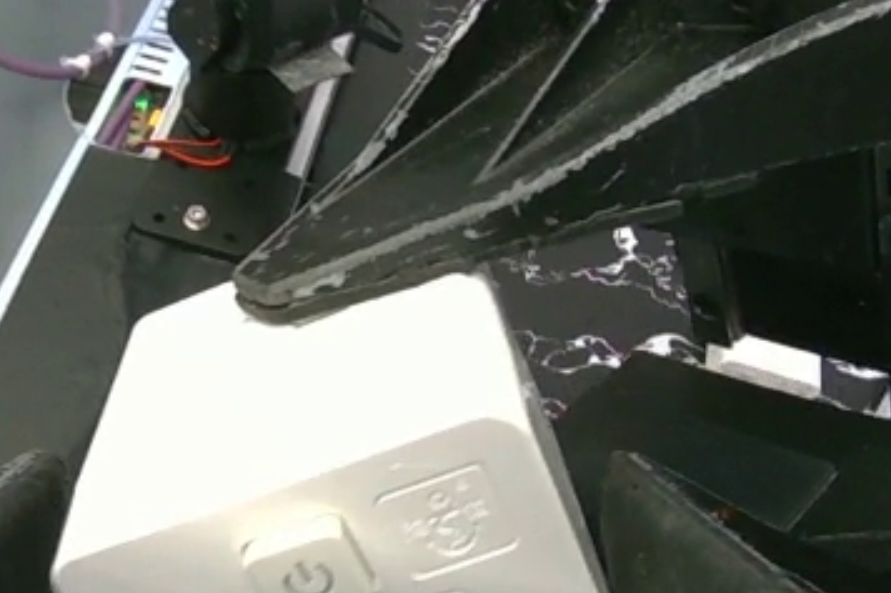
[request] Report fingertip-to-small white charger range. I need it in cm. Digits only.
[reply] 4.1
